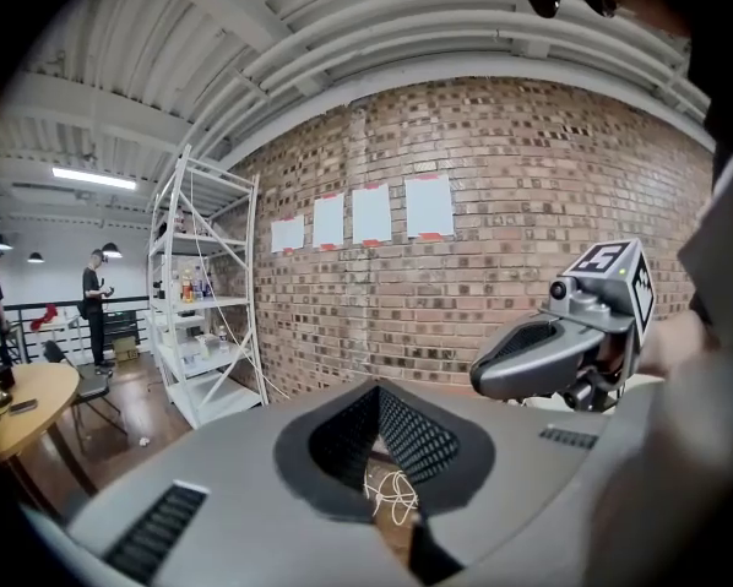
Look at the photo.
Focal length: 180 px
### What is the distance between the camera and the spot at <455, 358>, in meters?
Approx. 0.775 m

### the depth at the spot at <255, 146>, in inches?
Approx. 50.4 in

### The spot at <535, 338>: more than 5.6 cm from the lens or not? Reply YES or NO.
YES

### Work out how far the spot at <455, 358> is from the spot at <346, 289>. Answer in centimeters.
Approx. 63.5 cm

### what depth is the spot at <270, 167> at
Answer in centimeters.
Approx. 119.0 cm

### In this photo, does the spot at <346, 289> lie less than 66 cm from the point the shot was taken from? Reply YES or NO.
NO

